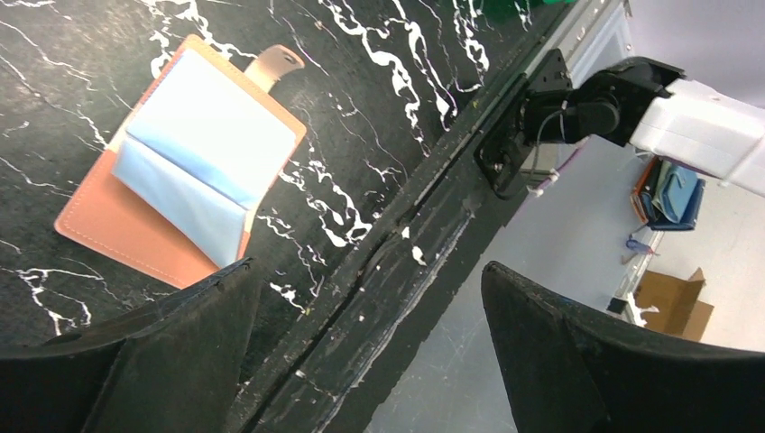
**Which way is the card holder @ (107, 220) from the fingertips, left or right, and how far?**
Close to 5.8 in left.

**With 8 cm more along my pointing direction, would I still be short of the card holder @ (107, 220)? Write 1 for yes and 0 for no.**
0

